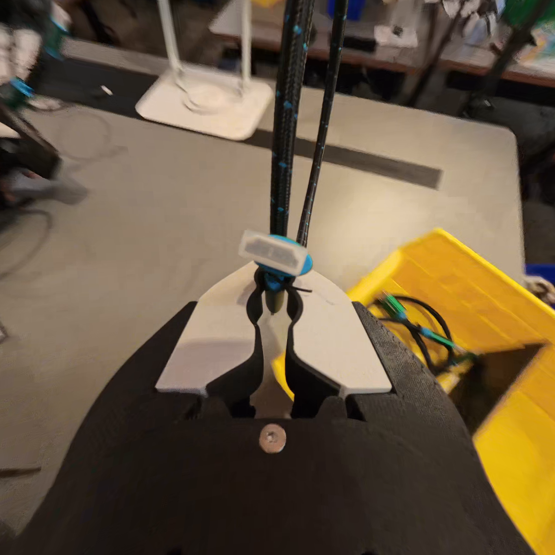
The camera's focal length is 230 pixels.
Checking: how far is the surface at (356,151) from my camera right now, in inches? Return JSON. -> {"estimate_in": 16.1}
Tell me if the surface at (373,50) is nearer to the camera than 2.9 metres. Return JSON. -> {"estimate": true}
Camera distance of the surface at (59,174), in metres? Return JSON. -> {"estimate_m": 0.384}
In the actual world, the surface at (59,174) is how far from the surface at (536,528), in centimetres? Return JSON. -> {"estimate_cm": 75.0}
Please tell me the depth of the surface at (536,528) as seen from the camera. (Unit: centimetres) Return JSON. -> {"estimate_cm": 22.3}
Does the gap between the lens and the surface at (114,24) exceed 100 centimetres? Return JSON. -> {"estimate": true}
